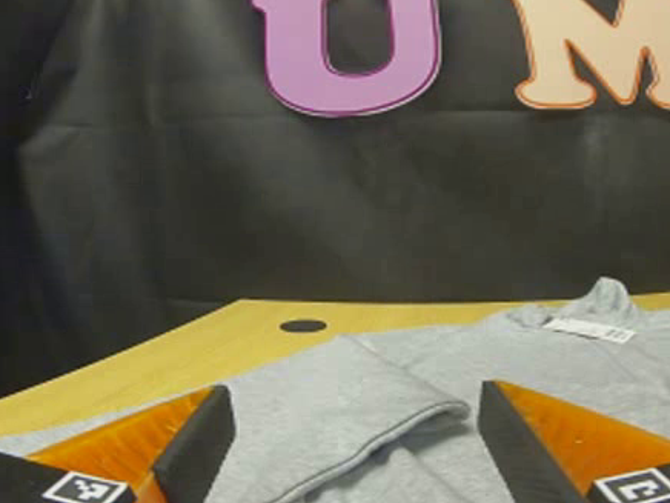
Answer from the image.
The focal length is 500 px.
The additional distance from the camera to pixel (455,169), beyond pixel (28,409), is 34.0 centimetres.
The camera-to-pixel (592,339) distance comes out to 39.0 centimetres.
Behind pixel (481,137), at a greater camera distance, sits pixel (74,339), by 11.0 centimetres.
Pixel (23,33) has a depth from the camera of 58.3 centimetres.
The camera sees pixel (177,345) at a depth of 48.8 centimetres.
